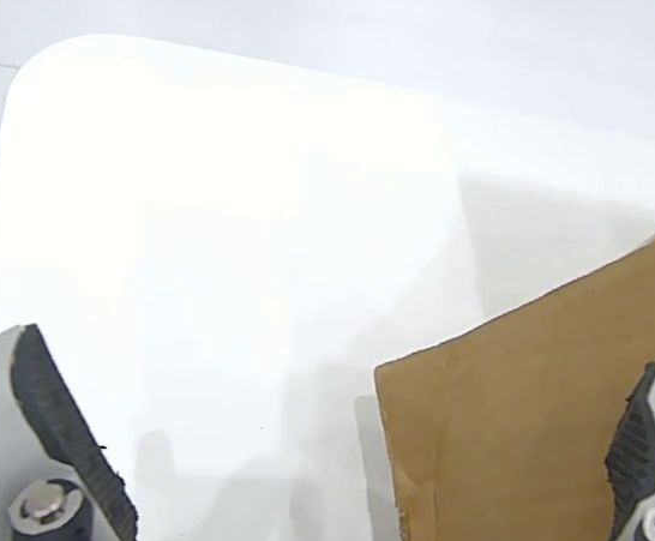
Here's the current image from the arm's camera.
Comparing how far the point at (x=277, y=469) and the point at (x=413, y=280) are from the camera, the farther is the point at (x=413, y=280).
Seen from the camera, the point at (x=468, y=295) lies at a depth of 11.1 inches.
The distance between the lens and the point at (x=130, y=103) is 11.0 inches.
